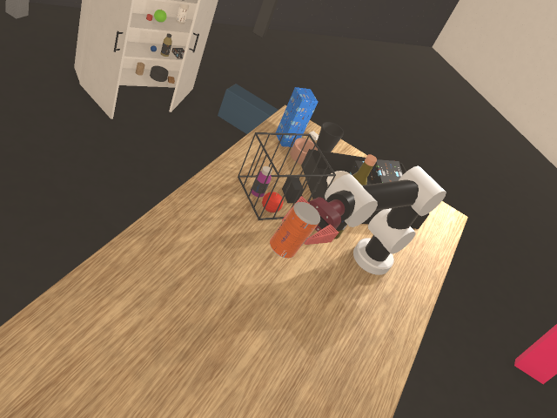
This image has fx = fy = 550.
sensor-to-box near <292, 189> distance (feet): 5.7
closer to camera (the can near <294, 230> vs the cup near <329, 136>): can
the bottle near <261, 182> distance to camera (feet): 5.5
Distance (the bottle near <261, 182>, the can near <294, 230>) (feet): 1.7
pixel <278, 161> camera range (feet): 6.2
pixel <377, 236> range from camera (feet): 5.3
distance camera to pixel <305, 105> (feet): 6.1
